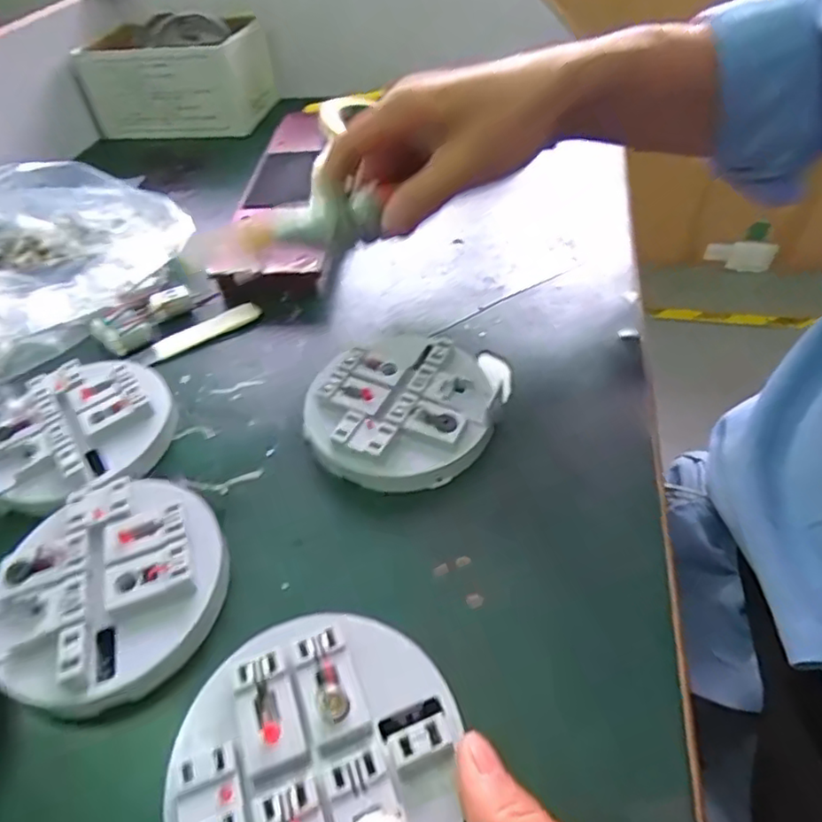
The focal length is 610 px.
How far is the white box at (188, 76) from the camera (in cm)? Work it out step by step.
Edge pixels: (76, 79), (273, 73)
Physical size ≈ 22.7 cm
Size in the image = √((273 - 76)² + (79 - 73)²) = 197 px
Distance from the camera = focal length × physical size / size in the image = 610 × 22.7 / 197 = 70.3 cm
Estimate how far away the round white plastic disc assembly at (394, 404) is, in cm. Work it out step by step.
Edge pixels: (304, 399), (509, 399)
Physical size ≈ 11.5 cm
Size in the image = 509 - 304 = 205 px
Distance from the camera = focal length × physical size / size in the image = 610 × 11.5 / 205 = 34.2 cm
